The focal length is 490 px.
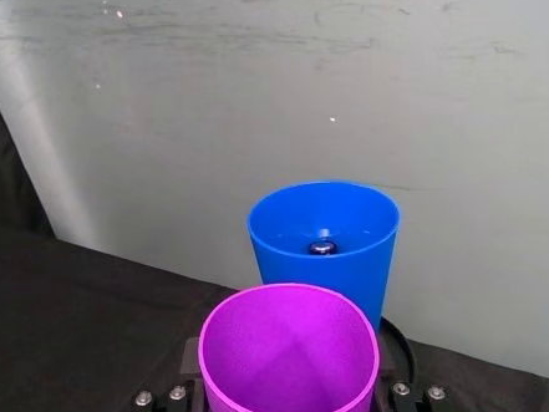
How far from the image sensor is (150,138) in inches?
31.72

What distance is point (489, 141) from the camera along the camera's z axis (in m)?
0.57

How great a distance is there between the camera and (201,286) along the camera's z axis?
439mm

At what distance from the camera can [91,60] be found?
0.77 metres

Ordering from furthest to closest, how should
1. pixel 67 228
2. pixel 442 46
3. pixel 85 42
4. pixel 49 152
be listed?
pixel 67 228 > pixel 49 152 > pixel 85 42 > pixel 442 46

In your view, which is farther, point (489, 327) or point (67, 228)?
point (67, 228)

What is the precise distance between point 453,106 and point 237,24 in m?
0.29

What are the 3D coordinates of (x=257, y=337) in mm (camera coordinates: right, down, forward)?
(-5, 40, 149)

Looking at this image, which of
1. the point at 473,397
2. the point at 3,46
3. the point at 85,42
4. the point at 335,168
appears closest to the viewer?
the point at 473,397

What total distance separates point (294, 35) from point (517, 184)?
12.58 inches

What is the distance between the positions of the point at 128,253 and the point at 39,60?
1.374 feet

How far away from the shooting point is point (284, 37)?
611mm

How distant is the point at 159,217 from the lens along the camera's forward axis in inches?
35.71

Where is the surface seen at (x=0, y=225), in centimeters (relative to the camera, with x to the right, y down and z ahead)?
(-32.8, 2.4, 56.9)

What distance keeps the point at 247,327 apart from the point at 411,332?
70.7cm

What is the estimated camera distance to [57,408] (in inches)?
13.70

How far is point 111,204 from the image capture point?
95.3cm

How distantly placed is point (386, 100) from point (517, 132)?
148 mm

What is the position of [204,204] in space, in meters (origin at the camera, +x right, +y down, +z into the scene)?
(-0.119, -0.002, 0.833)

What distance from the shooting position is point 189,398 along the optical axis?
136 millimetres

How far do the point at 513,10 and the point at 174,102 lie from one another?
464 millimetres

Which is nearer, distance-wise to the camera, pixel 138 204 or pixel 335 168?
pixel 335 168

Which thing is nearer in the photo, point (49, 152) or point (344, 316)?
point (344, 316)
